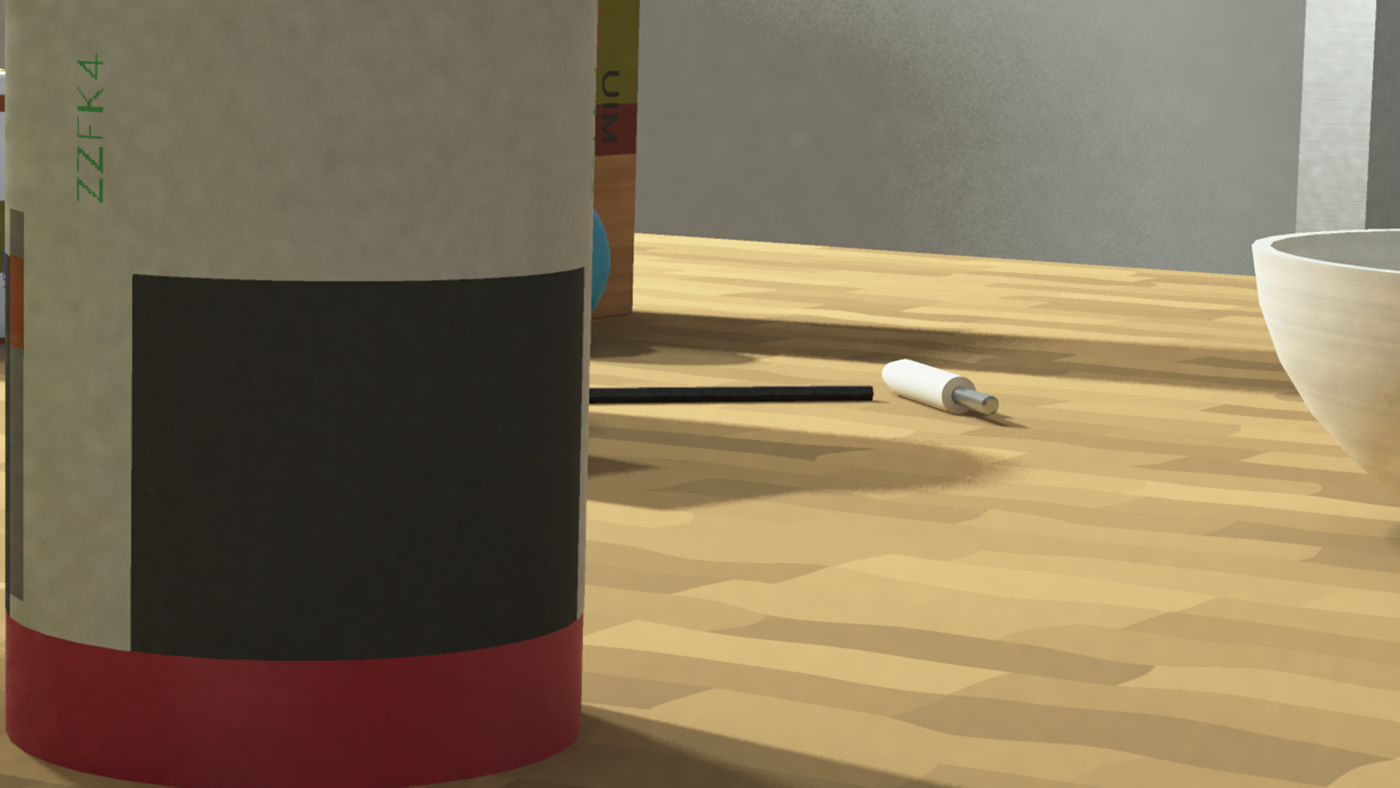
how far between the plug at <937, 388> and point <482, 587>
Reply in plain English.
The plug at <937, 388> and point <482, 587> sit about 35.6 cm from each other.
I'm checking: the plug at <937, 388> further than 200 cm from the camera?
No.
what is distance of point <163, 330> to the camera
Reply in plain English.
The camera is separated from point <163, 330> by 37.1 cm.
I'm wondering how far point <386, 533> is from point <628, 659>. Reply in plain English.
Measured in 3D, the distance from point <628, 659> to point <386, 533> is 8.6 cm.
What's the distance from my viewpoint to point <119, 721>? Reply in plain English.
Relative to the camera, point <119, 721> sits at a depth of 37.9 cm.
